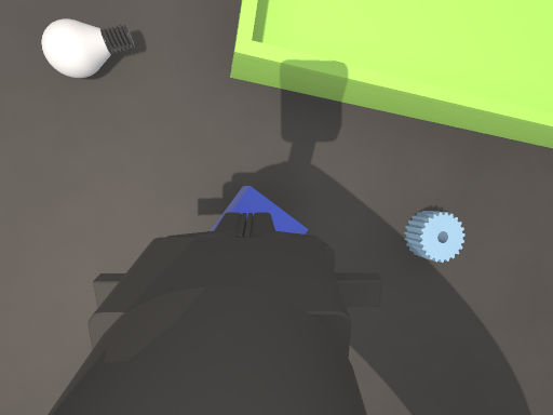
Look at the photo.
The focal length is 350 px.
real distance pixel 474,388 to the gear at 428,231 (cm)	14.2
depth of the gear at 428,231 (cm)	23.7
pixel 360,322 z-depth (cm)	25.2
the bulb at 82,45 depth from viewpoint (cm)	18.4
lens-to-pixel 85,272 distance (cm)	21.5
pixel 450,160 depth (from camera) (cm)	26.0
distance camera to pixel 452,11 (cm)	25.1
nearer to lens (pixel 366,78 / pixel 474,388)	pixel 366,78
